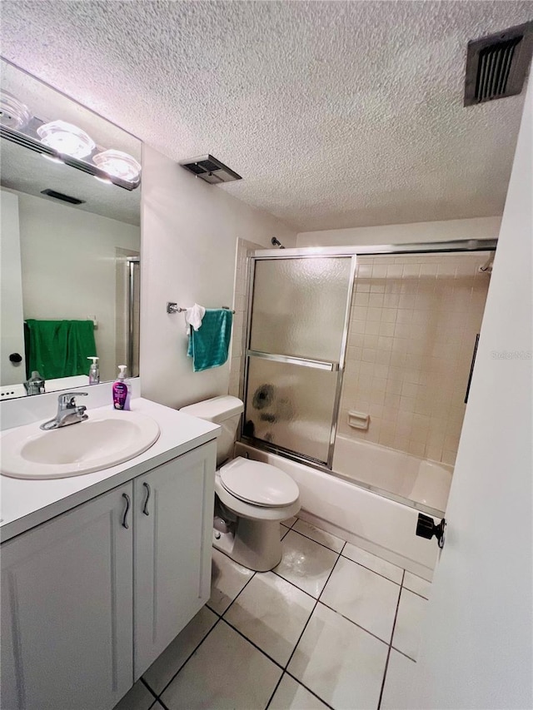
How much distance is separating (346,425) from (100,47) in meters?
2.57

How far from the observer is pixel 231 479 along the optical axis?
1593 millimetres

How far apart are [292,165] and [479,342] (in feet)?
4.12

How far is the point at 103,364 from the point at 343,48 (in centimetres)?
147

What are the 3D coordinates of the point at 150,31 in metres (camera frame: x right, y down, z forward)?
(-0.33, -0.92, 0.79)

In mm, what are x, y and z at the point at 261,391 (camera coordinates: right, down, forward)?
(-37, 300, 2262)

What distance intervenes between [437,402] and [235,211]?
2.08m

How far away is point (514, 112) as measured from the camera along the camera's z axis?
3.22 ft

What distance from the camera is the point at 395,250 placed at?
5.12 ft

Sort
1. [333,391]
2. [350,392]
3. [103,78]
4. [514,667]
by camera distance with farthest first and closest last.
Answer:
[350,392], [333,391], [103,78], [514,667]

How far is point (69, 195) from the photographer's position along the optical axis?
1.13 m

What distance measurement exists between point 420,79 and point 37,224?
1419mm

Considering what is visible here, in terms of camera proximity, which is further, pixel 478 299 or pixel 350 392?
pixel 350 392

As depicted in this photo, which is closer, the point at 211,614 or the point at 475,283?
the point at 211,614

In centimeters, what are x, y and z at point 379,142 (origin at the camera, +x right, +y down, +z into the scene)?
(49, -93, 121)

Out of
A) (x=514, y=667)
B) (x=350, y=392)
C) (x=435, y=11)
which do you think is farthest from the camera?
(x=350, y=392)

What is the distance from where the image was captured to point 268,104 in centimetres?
103

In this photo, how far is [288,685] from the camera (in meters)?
1.07

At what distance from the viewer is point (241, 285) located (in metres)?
2.09

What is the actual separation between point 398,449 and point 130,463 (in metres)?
2.14

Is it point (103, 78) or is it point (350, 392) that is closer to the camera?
point (103, 78)

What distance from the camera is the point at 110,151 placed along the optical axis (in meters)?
1.20

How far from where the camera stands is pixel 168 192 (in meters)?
1.49
